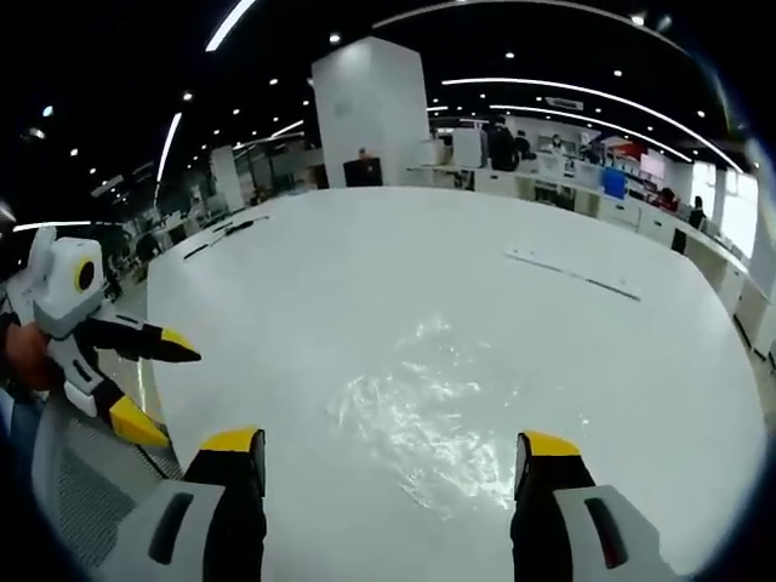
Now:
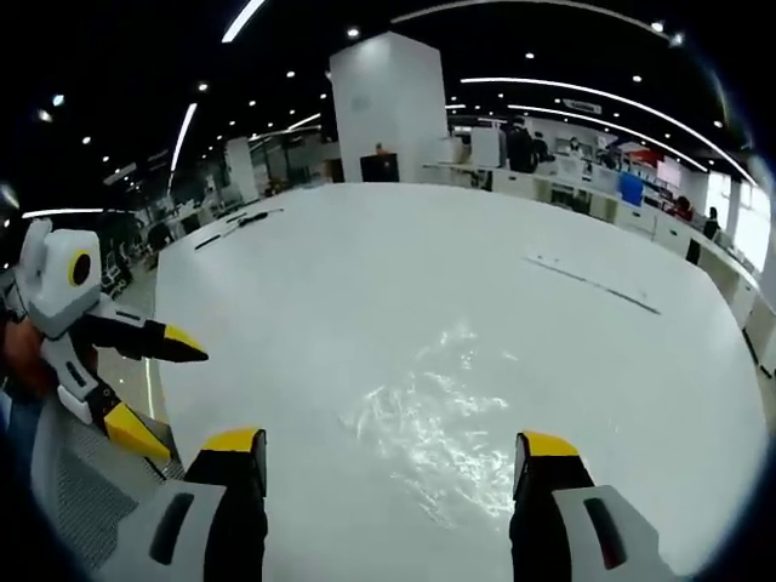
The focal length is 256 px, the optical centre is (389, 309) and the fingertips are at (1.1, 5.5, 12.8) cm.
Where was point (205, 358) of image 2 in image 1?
[198, 358]
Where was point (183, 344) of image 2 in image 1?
[178, 346]
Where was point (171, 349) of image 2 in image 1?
[167, 351]
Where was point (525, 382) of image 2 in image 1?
[500, 369]
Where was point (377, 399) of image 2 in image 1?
[358, 388]
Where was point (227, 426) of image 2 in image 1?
[224, 426]
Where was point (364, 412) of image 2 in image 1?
[345, 401]
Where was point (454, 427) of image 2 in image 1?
[429, 411]
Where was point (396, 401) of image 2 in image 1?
[374, 389]
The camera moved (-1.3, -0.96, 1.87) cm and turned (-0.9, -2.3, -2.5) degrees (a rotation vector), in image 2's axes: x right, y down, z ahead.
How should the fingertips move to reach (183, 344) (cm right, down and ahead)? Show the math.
Same point in image 1: (178, 346)
Lens distortion: too large to triangulate
Estimated depth: about 17.2 cm
Right of the camera: about -18.3 cm
Down from the camera: about 3.1 cm
Offset = (right, down, depth) - fingertips = (-18.3, 3.1, 17.2) - (1.1, 5.5, 12.8) = (-19.4, -2.4, 4.4) cm
Between the fingers? no
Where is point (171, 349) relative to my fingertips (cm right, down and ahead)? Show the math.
Same point in image 1: (167, 351)
Lens distortion: too large to triangulate
Estimated depth: about 16.4 cm
Right of the camera: about -19.3 cm
Down from the camera: about 3.6 cm
Offset = (right, down, depth) - fingertips = (-19.3, 3.6, 16.4) - (1.1, 5.5, 12.8) = (-20.4, -1.9, 3.6) cm
Between the fingers? no
